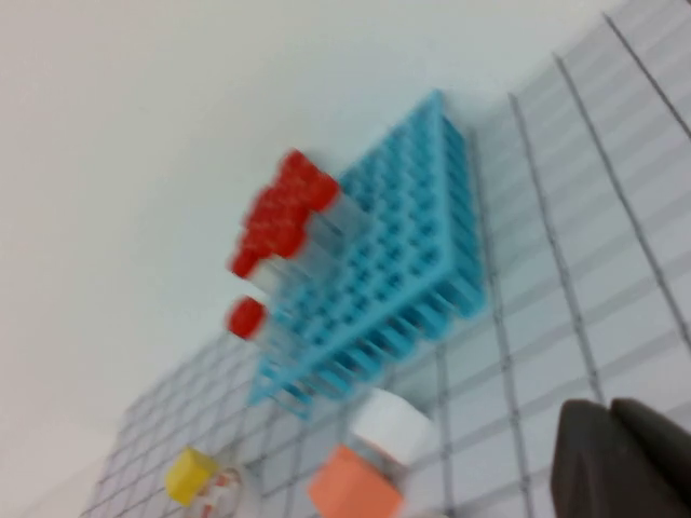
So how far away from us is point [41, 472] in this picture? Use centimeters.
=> 102.7 cm
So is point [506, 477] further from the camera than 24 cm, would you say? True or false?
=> true
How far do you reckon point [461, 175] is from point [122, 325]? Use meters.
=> 0.493 m
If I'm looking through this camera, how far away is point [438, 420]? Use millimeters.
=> 402 mm
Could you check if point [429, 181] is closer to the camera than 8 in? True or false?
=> false
